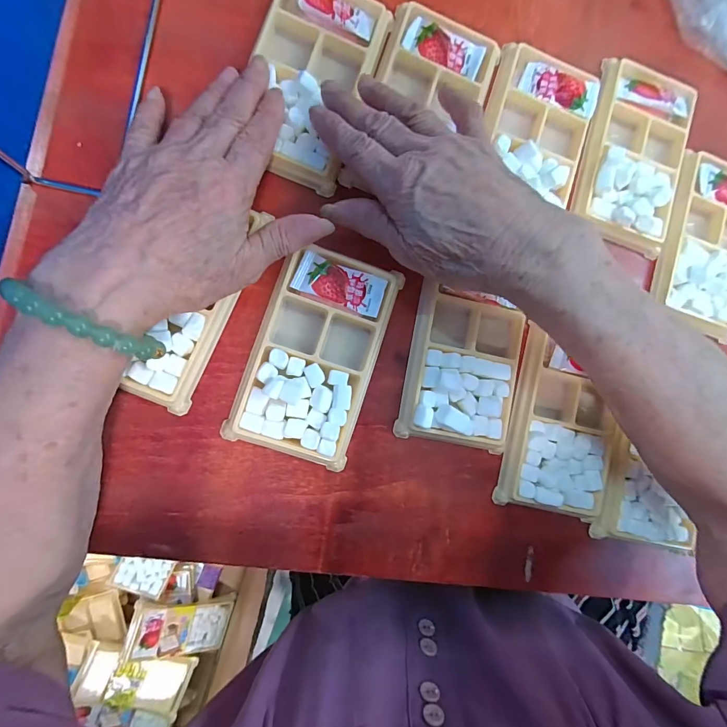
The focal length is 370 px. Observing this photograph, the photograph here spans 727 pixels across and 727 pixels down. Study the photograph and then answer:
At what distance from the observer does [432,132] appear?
0.703 feet

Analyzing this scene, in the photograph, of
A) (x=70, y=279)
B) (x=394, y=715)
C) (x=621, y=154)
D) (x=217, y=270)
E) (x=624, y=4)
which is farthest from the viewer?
(x=624, y=4)

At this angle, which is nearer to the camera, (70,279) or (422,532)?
(70,279)

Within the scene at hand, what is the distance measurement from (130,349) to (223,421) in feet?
0.255

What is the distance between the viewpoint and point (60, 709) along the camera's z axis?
179mm

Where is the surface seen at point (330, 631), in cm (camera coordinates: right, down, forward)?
(-2.4, 19.8, 27.5)

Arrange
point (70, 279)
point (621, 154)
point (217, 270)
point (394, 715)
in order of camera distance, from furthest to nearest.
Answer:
point (621, 154)
point (394, 715)
point (217, 270)
point (70, 279)

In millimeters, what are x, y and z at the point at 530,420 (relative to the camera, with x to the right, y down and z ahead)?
(116, 39, 258)

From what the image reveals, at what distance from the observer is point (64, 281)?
0.546 feet

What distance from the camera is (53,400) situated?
17.0 cm

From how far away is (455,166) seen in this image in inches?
7.73

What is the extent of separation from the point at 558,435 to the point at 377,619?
0.189m

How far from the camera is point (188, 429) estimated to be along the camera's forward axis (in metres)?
0.234

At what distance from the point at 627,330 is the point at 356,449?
16.8cm

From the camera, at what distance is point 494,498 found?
262 mm

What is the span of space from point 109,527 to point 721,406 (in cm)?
33.8

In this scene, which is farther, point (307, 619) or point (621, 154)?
point (307, 619)

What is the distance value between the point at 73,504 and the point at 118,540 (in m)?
0.049

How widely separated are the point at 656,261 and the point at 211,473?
35.9 centimetres

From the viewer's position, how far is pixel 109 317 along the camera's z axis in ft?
0.558

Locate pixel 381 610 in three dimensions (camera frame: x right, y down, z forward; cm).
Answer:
(1.4, 18.9, 28.4)

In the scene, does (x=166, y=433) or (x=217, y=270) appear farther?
(x=166, y=433)

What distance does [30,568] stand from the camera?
0.181 meters
